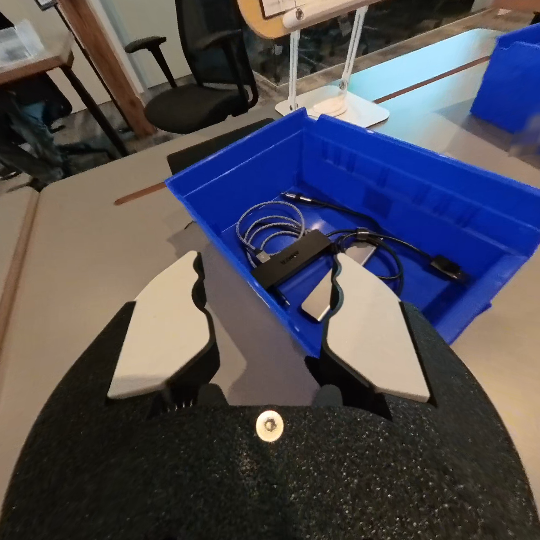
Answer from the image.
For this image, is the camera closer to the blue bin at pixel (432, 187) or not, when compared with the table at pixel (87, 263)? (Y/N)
Y
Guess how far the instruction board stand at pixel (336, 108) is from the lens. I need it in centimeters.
Its depth is about 48.2 cm.
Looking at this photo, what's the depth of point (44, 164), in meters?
About 1.638 m from the camera.
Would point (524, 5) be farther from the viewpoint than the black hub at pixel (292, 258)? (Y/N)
Y
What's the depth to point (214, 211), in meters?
I'd estimate 0.308 m.
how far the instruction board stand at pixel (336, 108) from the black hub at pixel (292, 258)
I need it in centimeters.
It comes to 41.1 cm.
